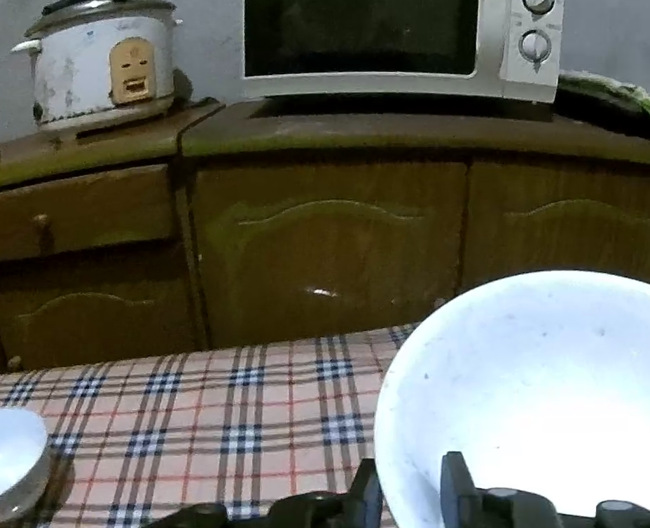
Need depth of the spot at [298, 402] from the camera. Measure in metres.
The spot at [298, 402] sits about 0.530m away.

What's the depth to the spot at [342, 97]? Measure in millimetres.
The depth is 744mm.

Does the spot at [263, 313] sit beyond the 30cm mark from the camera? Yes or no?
Yes.

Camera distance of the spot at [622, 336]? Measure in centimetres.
Around 18.7cm.

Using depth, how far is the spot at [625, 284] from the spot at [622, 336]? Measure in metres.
Roughly 0.022m.

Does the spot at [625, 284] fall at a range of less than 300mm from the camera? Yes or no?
Yes.

